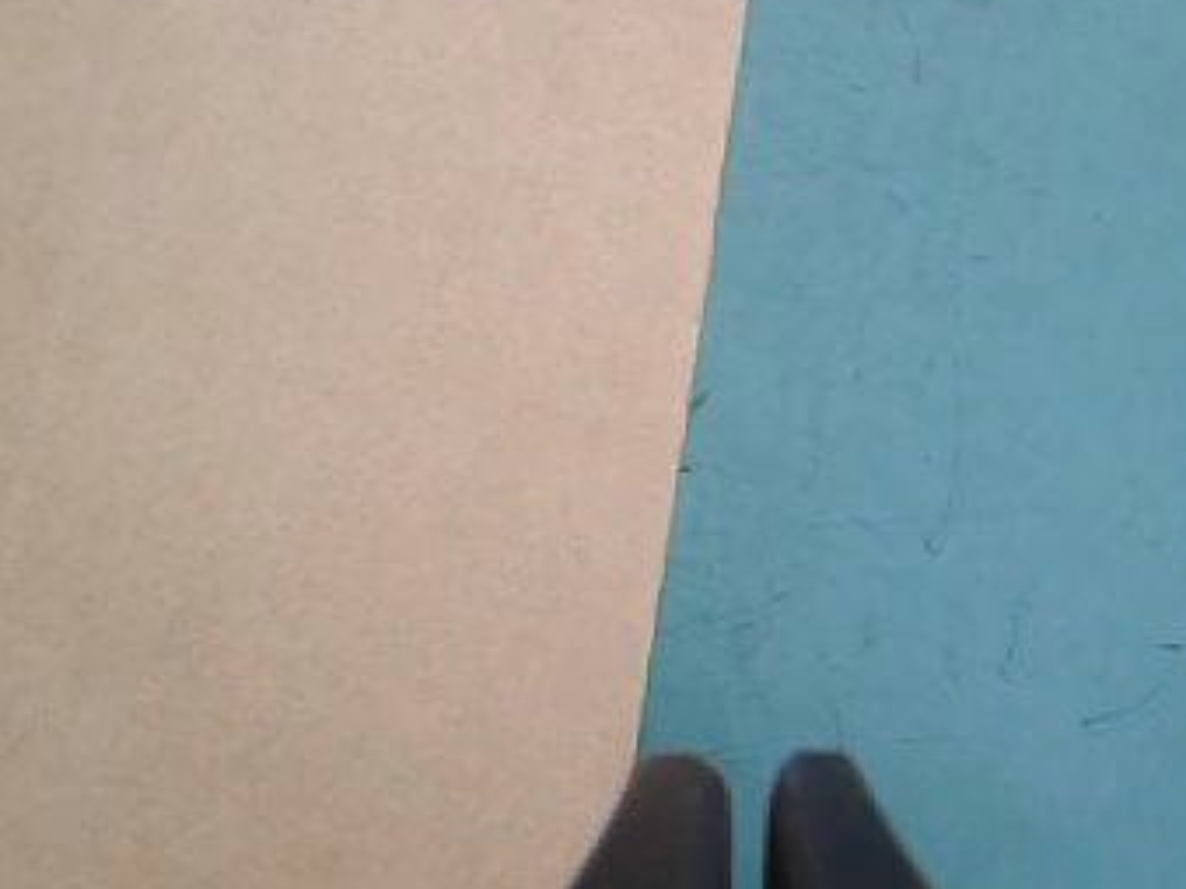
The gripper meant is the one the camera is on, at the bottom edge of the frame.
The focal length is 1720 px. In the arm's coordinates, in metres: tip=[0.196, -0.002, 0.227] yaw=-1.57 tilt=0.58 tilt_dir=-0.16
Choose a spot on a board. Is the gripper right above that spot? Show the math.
Board: at (134, 369)
Where the gripper would land: (618, 830)
Error right in the picture ≈ -0.079 m
Error up in the picture ≈ 0.070 m
Picture right, in the arm's axes = (cos(yaw), sin(yaw)) = (cos(-1.57), sin(-1.57)) = (0.001, -1.000)
Picture up, in the arm's axes = (-sin(yaw), cos(yaw)) = (1.000, 0.001)
Move = error right × picture right + error up × picture up = -0.079 × (0.001, -1.000) + 0.070 × (1.000, 0.001) = (0.070, 0.079) m
New position = tip + move = (0.196, -0.002) + (0.070, 0.079) = (0.266, 0.077) m
Length of the move = √(0.070² + 0.079²) = 0.106 m
Lined up (within 0.02 m)? 0.106 ≥ 0.02, so no
